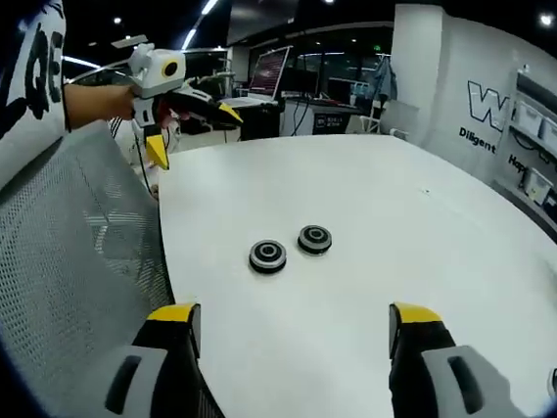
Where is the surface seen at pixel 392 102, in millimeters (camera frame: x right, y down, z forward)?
(1323, -1264, 1940)

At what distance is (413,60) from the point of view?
152.9 centimetres

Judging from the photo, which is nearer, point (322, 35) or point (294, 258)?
point (294, 258)

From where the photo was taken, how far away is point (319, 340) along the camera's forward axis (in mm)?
163

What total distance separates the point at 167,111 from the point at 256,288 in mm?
293

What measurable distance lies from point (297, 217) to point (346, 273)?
0.12 meters

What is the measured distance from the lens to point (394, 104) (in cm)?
192.1

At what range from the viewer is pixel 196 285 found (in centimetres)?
20.9

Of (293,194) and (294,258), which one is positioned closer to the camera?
(294,258)

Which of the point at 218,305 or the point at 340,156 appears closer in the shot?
the point at 218,305

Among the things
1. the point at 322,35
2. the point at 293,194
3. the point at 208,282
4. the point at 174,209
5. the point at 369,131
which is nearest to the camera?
the point at 208,282

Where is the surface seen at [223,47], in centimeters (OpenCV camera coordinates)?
(-138.8, -393.1, 379.3)

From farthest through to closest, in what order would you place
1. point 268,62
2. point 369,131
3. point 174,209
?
point 369,131 → point 268,62 → point 174,209

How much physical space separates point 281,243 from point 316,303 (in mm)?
101

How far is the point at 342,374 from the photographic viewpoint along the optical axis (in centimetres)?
13.1

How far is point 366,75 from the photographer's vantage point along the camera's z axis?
9.319 ft

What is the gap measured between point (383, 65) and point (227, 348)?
2.69m

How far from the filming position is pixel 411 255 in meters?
0.26

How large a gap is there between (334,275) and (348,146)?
0.60 meters

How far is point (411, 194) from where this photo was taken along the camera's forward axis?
431mm

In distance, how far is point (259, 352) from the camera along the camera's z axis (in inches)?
5.95

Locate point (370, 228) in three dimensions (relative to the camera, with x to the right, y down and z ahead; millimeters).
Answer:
(148, 32, 310)

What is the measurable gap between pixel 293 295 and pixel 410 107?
2.49 metres
